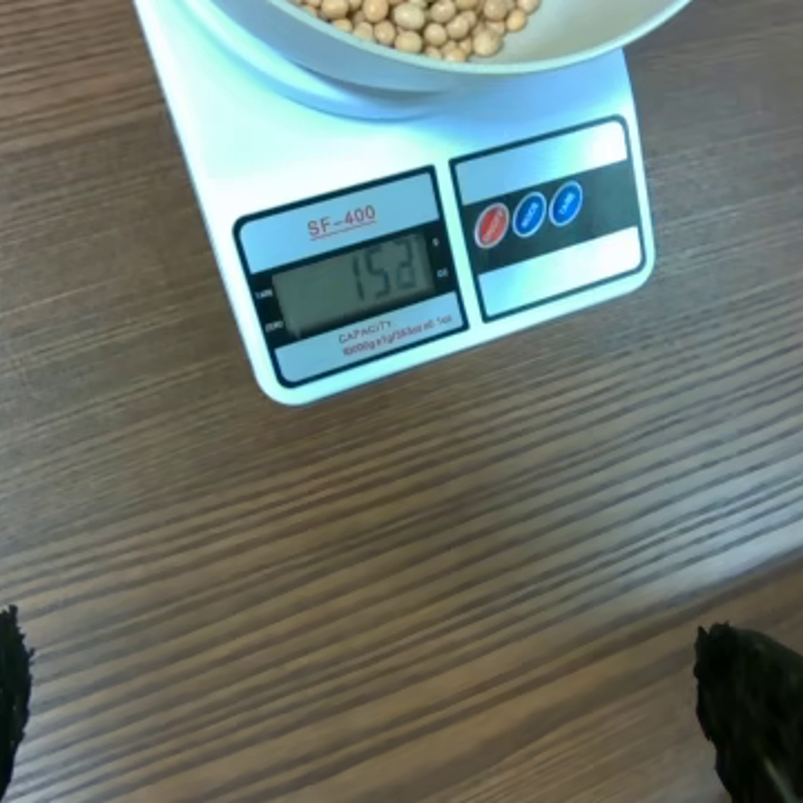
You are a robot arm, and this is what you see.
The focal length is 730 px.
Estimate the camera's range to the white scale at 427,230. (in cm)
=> ~24cm
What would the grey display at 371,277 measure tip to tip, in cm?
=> ~5cm
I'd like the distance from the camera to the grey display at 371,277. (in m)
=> ~0.23m
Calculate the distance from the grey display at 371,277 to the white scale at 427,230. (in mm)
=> ~24mm
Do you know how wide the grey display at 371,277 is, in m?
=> ~0.02m
